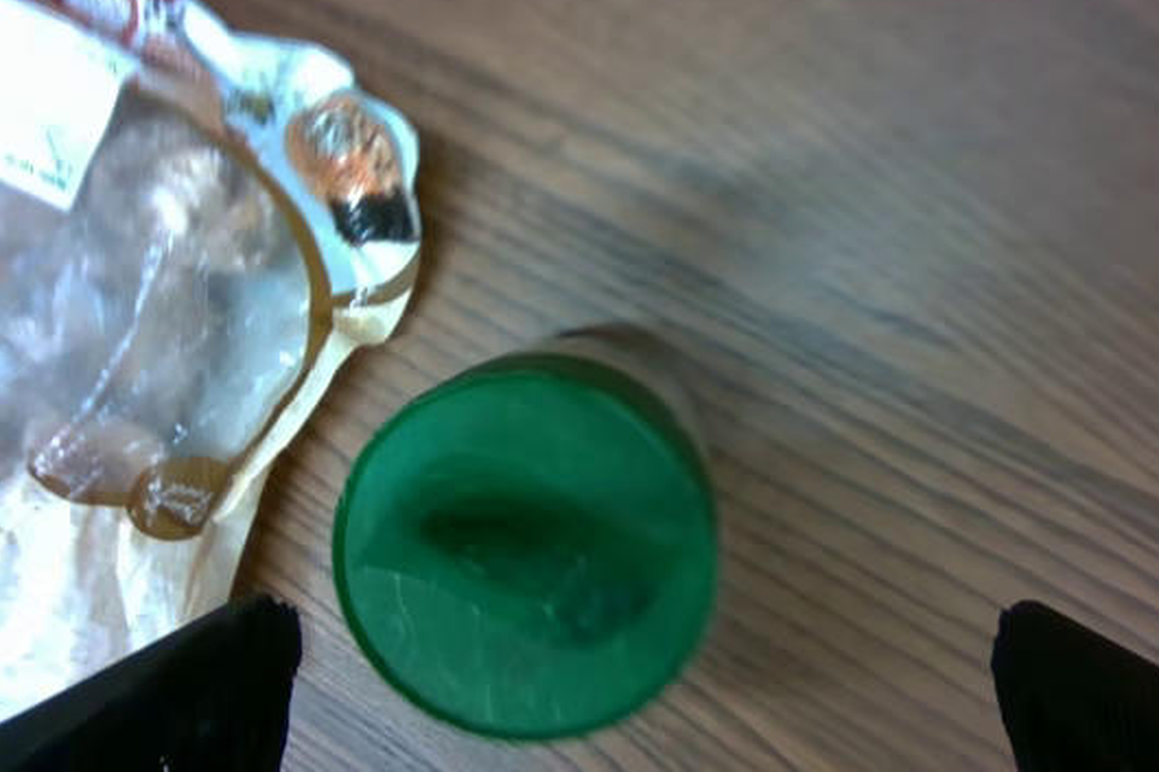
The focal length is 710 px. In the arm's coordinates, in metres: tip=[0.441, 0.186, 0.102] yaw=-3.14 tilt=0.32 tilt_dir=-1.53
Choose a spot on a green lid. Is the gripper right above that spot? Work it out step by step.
Green lid: pixel (525, 532)
Where the gripper would land: (659, 574)
Offset right in the picture ~ -0.022 m
Offset up in the picture ~ 0.006 m
Picture right, in the arm's axes = (cos(yaw), sin(yaw)) = (cos(-3.14), sin(-3.14)) = (-1.000, -0.002)
Picture up, in the arm's axes = (-sin(yaw), cos(yaw)) = (0.002, -1.000)
Move = offset right * picture right + offset up * picture up = -0.022 * (-1.000, -0.002) + 0.006 * (0.002, -1.000) = (0.022, -0.006) m
Goal = tip + move = (0.441, 0.186) + (0.022, -0.006) = (0.463, 0.180) m
Length of the move = sqrt(0.022**2 + (-0.006)**2) = 0.023 m
Lined up (within 0.02 m)? 0.023 >= 0.02, so no
